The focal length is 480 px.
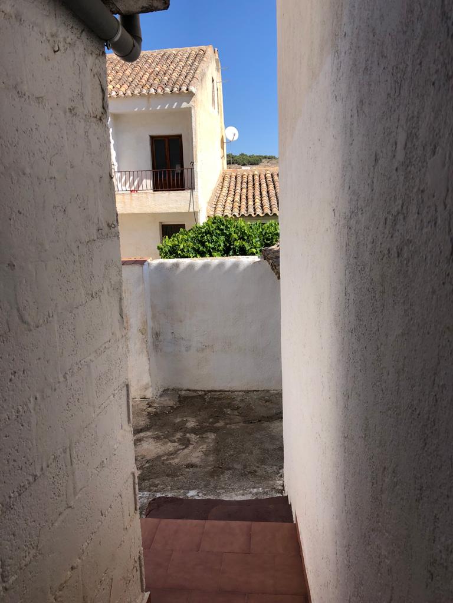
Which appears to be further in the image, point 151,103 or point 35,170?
point 151,103

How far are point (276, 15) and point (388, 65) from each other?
316 cm

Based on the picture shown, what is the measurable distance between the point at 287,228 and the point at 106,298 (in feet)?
5.90

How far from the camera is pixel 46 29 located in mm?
1533

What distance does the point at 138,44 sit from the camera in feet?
7.61

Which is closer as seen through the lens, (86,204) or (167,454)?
(86,204)

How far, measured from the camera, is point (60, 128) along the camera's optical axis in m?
1.63

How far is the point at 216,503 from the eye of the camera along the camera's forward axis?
4188 millimetres

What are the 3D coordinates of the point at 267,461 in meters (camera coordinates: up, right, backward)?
(-1.91, 0.49, -5.75)

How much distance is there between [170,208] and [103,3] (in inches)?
439

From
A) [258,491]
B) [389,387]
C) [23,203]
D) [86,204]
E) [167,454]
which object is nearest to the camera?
[389,387]

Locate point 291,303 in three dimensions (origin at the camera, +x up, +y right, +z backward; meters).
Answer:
(-0.01, 0.44, -3.32)

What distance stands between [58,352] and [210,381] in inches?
254

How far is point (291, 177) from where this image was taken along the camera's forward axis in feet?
10.1

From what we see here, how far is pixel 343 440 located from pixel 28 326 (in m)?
1.07

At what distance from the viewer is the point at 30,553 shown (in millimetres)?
1422

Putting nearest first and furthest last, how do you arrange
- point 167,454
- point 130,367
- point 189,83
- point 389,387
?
point 389,387 < point 167,454 < point 130,367 < point 189,83

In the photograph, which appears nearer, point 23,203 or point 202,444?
point 23,203

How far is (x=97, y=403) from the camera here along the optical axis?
1903mm

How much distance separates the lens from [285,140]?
334cm

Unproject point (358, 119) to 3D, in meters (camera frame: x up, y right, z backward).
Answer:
(0.48, 0.34, -1.26)

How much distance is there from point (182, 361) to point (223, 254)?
81.4 inches

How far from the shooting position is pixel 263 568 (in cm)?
295
